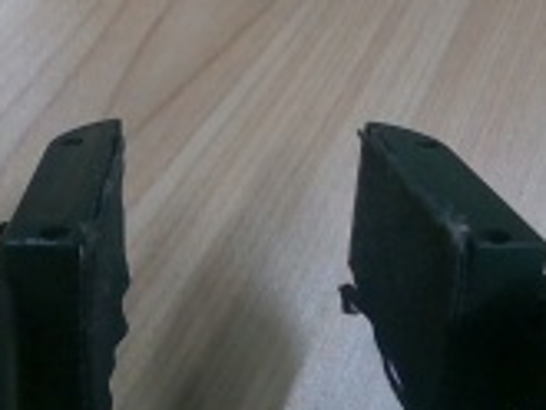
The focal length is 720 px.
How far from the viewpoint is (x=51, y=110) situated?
126 millimetres

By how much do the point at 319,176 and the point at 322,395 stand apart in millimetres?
40

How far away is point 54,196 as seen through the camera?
0.08 m

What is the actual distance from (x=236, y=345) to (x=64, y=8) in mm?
73

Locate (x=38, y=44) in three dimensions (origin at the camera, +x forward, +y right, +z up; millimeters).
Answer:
(131, -45, 31)

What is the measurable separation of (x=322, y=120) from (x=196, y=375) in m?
0.06

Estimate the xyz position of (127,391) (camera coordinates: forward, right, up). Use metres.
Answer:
(0.110, -0.023, -0.029)

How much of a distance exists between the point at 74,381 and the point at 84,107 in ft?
0.22

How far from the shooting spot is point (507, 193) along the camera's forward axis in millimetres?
147

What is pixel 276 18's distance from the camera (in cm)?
15.0

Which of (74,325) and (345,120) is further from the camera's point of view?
(345,120)

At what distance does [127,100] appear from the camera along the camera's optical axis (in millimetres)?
132

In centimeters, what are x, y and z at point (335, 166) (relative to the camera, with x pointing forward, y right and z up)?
(13.9, 1.1, 0.7)

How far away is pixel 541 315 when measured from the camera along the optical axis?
0.08 meters

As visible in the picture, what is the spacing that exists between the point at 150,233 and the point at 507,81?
86 mm

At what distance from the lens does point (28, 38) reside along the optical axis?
0.13 m

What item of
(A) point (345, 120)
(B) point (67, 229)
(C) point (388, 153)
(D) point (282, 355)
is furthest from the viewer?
(A) point (345, 120)

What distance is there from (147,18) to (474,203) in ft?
0.28

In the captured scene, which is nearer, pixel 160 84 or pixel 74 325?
pixel 74 325

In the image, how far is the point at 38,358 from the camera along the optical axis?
0.07 m

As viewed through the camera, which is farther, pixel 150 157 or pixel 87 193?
pixel 150 157

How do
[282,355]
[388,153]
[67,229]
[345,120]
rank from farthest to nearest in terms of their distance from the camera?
[345,120] > [282,355] > [388,153] > [67,229]

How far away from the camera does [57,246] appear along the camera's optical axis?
0.07m
